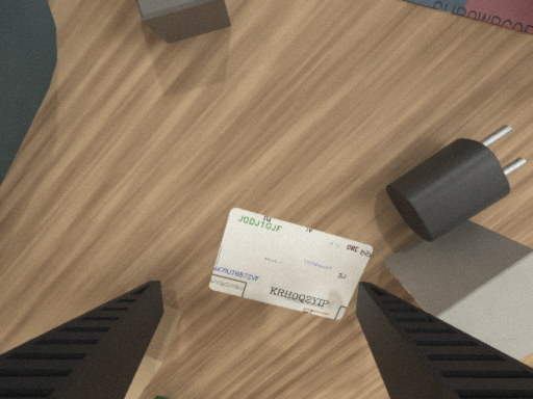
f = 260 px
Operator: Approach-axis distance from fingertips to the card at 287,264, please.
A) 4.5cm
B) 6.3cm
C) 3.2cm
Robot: C)
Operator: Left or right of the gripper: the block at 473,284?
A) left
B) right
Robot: B)
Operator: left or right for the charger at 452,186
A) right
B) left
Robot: A)
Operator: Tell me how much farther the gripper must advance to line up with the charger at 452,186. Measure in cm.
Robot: 0.8cm
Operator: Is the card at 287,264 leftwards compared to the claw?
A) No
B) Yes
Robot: A)
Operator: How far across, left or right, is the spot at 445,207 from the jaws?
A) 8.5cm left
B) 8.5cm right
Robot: B)
